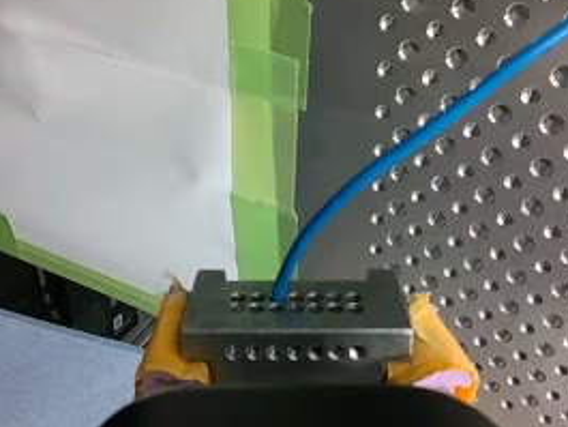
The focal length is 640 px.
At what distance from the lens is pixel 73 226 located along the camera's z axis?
49.3 centimetres

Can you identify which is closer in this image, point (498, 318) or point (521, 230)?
point (521, 230)

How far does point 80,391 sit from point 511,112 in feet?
1.32

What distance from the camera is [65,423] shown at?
0.54 m

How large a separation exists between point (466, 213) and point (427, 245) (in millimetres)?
30

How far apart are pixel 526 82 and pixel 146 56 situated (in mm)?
201

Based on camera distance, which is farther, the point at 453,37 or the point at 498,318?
the point at 498,318

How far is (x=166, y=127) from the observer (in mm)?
374

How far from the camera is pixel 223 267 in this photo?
41.6cm

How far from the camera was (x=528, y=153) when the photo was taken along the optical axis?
266 mm

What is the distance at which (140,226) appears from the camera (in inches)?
17.44

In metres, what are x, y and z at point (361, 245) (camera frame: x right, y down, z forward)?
(0.041, 0.017, 0.342)

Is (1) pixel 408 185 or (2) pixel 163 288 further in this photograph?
(2) pixel 163 288

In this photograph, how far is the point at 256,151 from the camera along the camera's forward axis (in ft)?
1.12

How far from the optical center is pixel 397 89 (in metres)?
0.28

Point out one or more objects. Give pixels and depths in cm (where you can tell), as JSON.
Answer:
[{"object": "green tape", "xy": [260, 144], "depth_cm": 33.9}, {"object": "blue cable", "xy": [470, 99]}]

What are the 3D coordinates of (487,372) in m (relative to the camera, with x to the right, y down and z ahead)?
(0.109, 0.085, 0.346)
